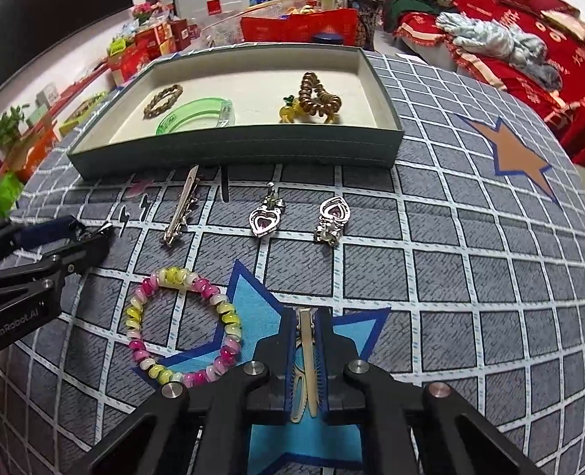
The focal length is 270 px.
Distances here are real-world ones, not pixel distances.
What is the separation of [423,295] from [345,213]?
0.07 meters

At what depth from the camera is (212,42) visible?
0.66 meters

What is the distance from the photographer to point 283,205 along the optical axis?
0.547 feet

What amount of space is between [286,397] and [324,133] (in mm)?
153

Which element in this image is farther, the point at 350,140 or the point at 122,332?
the point at 350,140

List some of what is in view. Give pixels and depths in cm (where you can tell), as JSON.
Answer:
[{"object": "red-covered sofa", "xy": [568, 63]}, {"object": "silver barrette", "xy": [180, 214], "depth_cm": 16.3}, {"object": "grey checked cloth", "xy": [460, 279], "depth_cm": 13.9}, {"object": "gold hair clip", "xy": [305, 351], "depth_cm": 11.9}, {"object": "green tray", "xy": [233, 155], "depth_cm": 18.5}]

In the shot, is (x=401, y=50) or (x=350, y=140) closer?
(x=350, y=140)

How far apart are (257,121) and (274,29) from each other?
1.885ft

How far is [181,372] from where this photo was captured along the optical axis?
11.3 cm

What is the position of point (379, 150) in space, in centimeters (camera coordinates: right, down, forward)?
(6.1, -6.2, 17.4)

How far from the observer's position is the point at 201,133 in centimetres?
16.5

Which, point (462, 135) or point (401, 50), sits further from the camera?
point (401, 50)

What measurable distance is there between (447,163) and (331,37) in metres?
0.62

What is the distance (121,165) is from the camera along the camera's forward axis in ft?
0.61

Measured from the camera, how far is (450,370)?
0.359 ft

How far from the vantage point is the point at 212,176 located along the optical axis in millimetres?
187

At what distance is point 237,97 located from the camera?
0.25 m

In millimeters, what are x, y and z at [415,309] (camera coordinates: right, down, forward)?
(67, 39, 130)
